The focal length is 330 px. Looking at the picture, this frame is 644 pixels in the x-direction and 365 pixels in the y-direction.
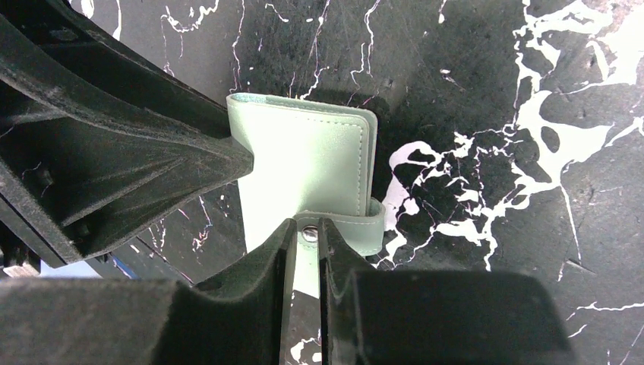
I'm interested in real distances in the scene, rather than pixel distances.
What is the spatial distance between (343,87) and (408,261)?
8.9cm

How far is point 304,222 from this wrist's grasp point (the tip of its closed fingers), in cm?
0.6

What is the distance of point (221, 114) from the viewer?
163 millimetres

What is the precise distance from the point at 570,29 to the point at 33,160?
16.9cm

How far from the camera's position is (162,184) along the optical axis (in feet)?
0.45

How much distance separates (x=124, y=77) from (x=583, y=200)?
0.587 ft

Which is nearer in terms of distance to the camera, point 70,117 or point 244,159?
point 70,117

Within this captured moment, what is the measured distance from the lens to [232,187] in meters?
0.21

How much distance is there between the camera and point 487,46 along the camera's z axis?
0.11 meters

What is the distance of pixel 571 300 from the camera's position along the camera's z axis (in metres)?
0.13

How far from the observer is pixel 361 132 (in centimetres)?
13.1

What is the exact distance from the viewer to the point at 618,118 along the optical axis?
0.333 ft

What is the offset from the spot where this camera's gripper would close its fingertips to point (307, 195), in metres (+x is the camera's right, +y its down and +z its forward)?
(0.001, -0.013, 0.005)

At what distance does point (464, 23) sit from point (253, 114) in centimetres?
9.0

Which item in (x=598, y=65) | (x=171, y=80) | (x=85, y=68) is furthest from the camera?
(x=171, y=80)

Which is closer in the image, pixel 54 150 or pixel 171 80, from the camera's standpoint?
pixel 54 150

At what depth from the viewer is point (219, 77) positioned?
0.17 m

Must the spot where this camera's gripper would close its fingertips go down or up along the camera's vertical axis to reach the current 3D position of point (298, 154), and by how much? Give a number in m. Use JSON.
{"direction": "up", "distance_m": 0.031}

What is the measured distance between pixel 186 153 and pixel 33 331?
109 millimetres

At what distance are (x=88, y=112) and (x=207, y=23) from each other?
0.305 feet

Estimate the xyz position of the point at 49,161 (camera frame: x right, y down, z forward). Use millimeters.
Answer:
(-89, -8, 106)

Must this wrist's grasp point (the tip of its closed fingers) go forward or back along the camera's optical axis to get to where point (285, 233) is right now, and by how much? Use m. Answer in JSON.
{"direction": "back", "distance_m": 0.029}

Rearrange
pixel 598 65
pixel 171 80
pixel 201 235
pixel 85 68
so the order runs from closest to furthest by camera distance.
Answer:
pixel 598 65, pixel 85 68, pixel 171 80, pixel 201 235

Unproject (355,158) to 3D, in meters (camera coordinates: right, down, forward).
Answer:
(0.013, -0.011, 0.136)

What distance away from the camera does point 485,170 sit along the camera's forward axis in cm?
12.8

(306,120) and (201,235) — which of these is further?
(201,235)

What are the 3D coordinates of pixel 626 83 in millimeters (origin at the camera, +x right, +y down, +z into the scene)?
(91, -31, 97)
